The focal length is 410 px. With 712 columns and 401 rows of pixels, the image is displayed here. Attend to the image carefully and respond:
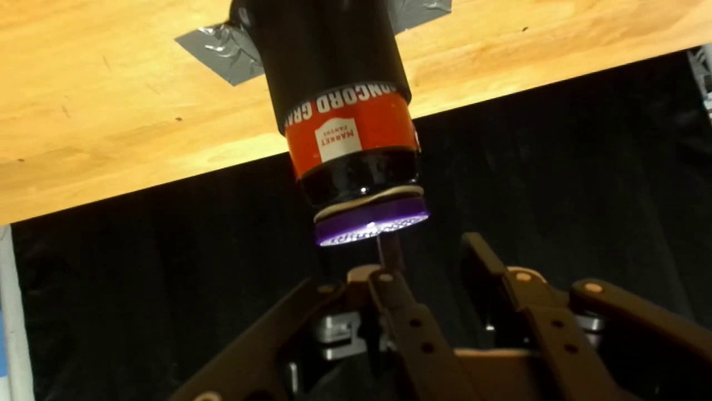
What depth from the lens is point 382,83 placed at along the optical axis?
0.713ft

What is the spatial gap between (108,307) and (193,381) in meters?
0.784

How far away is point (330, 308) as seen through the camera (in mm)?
112

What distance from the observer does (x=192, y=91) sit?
0.304m

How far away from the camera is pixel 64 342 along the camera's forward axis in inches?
28.49

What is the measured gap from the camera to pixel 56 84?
25.6cm

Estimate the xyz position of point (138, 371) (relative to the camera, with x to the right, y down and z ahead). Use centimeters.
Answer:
(-38.5, 29.6, 71.5)

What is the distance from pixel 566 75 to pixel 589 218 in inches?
12.94

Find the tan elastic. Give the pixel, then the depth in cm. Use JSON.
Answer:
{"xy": [369, 199], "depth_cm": 20.3}

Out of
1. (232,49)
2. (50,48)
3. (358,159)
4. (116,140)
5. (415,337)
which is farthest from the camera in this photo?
(116,140)

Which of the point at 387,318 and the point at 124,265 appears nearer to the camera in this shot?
the point at 387,318

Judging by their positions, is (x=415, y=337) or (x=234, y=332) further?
(x=234, y=332)

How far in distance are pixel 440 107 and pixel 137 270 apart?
2.005ft

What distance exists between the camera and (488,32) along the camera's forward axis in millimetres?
331

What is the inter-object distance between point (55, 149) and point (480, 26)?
357 millimetres

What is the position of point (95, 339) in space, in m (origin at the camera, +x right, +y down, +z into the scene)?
(-0.464, 0.244, 0.724)

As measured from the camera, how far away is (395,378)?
0.086 m

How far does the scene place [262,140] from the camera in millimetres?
430
